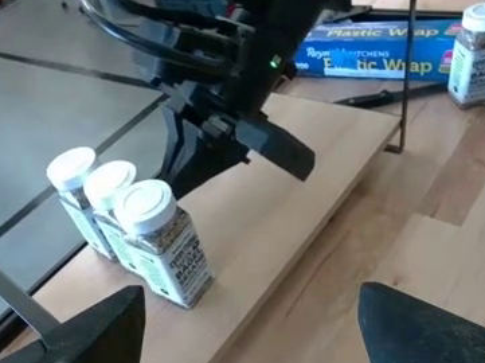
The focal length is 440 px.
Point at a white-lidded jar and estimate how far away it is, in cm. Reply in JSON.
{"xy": [110, 179], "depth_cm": 33.9}
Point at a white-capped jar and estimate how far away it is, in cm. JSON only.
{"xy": [164, 244], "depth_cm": 30.8}
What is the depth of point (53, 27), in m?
3.883
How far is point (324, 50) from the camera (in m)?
0.622
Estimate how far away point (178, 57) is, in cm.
27.3
